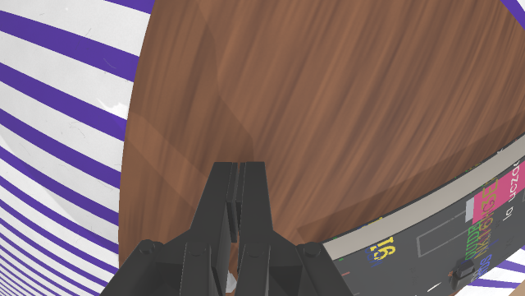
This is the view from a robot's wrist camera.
With depth held fixed, what translation aligns the gripper with the book?
A. 11 cm right, 3 cm down
B. 11 cm right, 3 cm up
C. 11 cm left, 3 cm up
D. 11 cm left, 3 cm down

A

what's the forward distance to the surface at 156,156 from the fingertips along the gripper's pointing direction
I need it in cm. A rough figure will do.

1 cm

how do i move the hand so it points straight at the plug, left/right and up/down
A. 16 cm right, 8 cm down
B. 16 cm left, 8 cm down
C. 16 cm right, 8 cm up
D. 16 cm left, 8 cm up

A

What left-right and up-down translation of the end effector aligns it with the surface at 300,70, leaving depth alone?
A. 3 cm right, 5 cm down
B. 3 cm right, 5 cm up
C. 3 cm left, 5 cm down
D. 3 cm left, 5 cm up

B

Please give the horizontal and the vertical move that line up the jaws with the surface at 156,156.
A. 4 cm left, 1 cm up
B. 4 cm right, 1 cm up

A

